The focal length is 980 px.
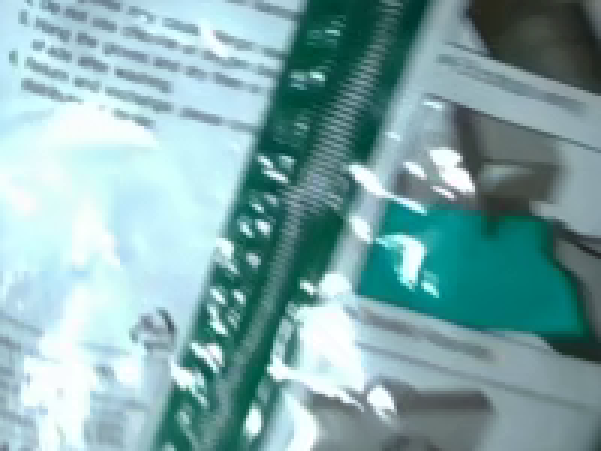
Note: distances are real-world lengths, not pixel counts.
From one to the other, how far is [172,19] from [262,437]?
0.082 metres

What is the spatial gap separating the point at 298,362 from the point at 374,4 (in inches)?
2.69

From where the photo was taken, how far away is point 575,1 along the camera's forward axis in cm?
16.6

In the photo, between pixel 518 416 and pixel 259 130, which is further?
pixel 518 416

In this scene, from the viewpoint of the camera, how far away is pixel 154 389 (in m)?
0.190

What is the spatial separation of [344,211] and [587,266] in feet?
0.158

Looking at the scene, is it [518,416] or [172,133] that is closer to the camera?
[172,133]

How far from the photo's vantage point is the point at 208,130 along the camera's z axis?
17.4 centimetres

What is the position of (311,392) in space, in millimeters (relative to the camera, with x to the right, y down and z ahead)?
(2, 31, 190)

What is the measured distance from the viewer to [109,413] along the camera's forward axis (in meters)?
0.192

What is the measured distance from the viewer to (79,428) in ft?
0.631

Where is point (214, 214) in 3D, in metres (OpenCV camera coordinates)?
(-0.015, -0.002, 0.179)

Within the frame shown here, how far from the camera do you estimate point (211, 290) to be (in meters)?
0.183

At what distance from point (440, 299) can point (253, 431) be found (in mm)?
44

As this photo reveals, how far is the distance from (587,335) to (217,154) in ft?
0.260

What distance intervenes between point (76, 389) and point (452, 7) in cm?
10.0

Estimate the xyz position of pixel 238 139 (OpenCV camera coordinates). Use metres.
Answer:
(-0.011, -0.016, 0.174)

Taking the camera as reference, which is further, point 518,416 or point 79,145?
point 518,416

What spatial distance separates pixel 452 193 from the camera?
177 mm

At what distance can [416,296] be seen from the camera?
0.184 m

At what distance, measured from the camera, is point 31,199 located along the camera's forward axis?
0.580 ft
